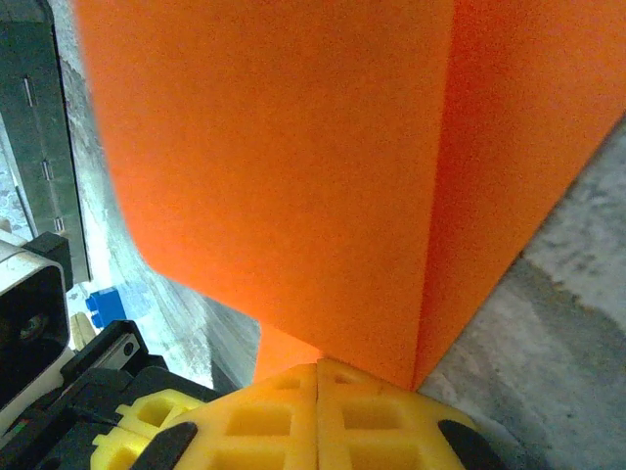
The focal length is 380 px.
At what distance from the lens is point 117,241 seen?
0.896 ft

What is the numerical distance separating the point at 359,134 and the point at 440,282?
0.028 meters

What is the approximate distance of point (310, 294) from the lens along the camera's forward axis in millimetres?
87

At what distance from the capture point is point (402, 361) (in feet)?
0.235

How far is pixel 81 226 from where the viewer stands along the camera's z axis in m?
0.402

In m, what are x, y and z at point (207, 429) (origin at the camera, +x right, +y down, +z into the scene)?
(-0.017, 0.032, 0.062)

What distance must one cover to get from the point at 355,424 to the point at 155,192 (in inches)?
4.39

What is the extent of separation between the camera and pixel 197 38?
93 mm

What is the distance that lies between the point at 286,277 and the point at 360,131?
1.66 inches

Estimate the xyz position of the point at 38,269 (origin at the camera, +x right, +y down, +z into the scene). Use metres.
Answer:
(-0.078, 0.010, 0.107)

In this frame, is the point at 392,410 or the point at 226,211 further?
the point at 226,211

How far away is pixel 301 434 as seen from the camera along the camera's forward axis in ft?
0.198

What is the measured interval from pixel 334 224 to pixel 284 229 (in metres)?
0.017

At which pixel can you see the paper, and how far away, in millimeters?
(293,166), 79 millimeters

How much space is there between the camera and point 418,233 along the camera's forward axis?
0.199 feet

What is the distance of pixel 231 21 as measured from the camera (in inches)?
3.18

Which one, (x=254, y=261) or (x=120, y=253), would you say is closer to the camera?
(x=254, y=261)

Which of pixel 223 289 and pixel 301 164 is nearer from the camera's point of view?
pixel 301 164
